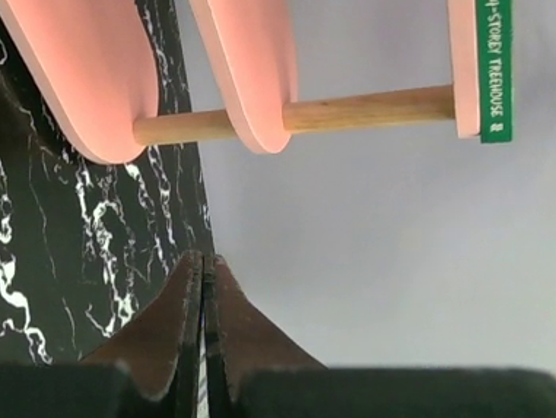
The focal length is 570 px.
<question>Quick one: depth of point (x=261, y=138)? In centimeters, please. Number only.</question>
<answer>48</answer>
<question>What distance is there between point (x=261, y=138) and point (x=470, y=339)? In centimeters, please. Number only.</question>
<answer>49</answer>
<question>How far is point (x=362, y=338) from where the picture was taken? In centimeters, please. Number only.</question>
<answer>86</answer>
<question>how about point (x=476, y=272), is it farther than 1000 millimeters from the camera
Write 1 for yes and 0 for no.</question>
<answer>0</answer>
